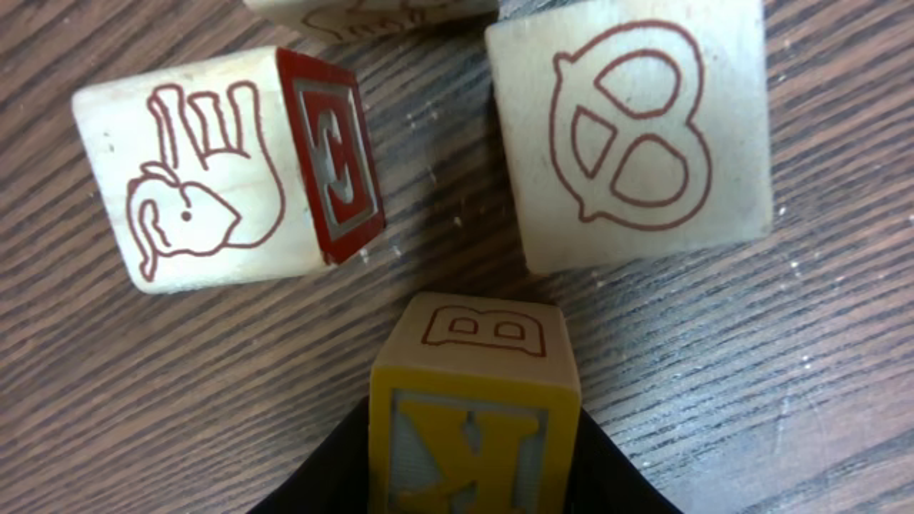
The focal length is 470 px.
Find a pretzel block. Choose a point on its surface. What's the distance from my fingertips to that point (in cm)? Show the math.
Where the fingertips would meet: at (454, 422), depth ≈ 9.5 cm
Pretzel block: at (637, 129), depth ≈ 5.2 cm
Ahead = object depth - fingertip depth = 5.2 - 9.5 = -4.3 cm
Right of the fingertips ≈ 2.1 cm
Down from the fingertips ≈ -4.8 cm
Distance = √(ahead² + right² + down²) = √((-4.3)² + 2.1² + (-4.8)²) = 6.8 cm
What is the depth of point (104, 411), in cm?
11.3
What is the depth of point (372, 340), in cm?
9.8
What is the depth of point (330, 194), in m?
0.067
